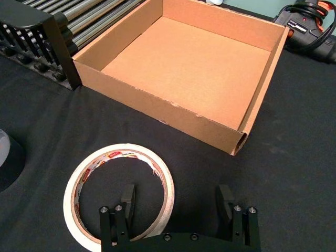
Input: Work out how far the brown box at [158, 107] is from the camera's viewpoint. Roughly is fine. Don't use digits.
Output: two hundred nine millimetres
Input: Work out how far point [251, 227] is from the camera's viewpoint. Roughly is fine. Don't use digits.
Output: one hundred forty-three millimetres
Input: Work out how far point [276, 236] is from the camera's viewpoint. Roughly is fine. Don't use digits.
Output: one hundred sixty-five millimetres
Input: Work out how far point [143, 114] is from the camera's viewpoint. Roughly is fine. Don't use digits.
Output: two hundred thirty-two millimetres
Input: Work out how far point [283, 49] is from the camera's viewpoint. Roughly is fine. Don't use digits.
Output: three hundred eight millimetres
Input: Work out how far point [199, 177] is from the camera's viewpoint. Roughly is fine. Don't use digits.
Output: one hundred ninety-two millimetres
